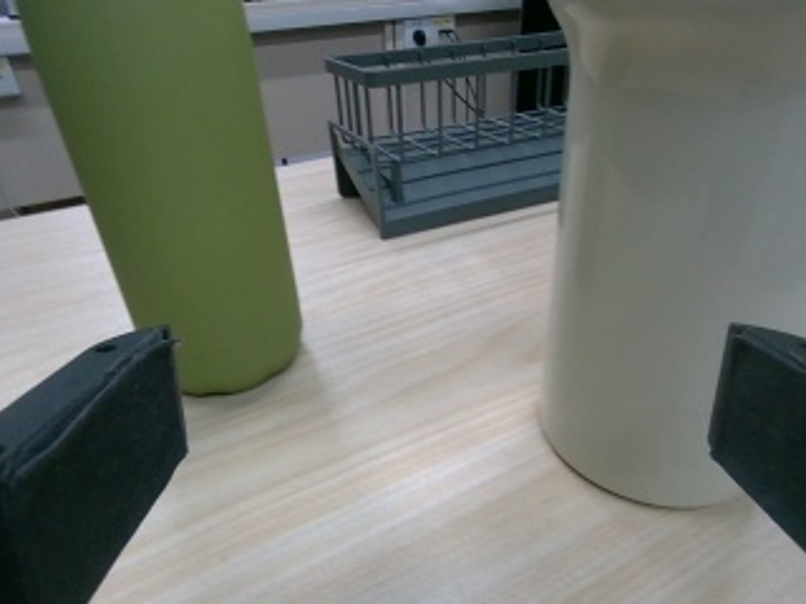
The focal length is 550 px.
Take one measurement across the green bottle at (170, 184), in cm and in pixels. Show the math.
Real span ~ 6.6 cm
Edge pixels: (91, 206), (270, 157)
Apparent span = sqrt((270 - 91)**2 + (206 - 157)**2) = 186 px
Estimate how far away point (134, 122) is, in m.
0.172
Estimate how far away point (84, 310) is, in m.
0.302
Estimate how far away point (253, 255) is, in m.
0.211
